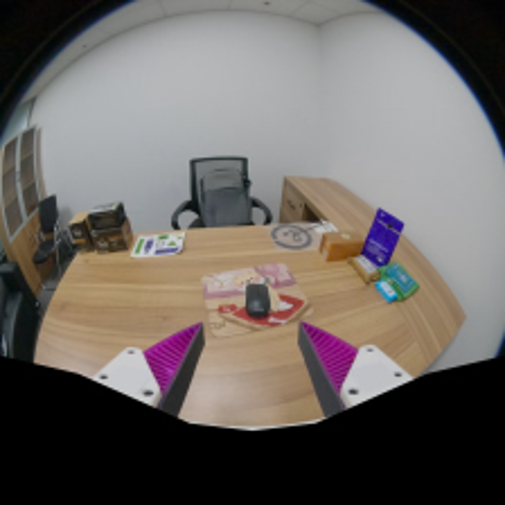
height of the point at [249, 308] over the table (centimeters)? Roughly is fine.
About 2 centimeters

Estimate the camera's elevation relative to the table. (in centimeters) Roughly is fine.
About 40 centimeters

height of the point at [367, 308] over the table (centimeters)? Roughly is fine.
About 0 centimeters

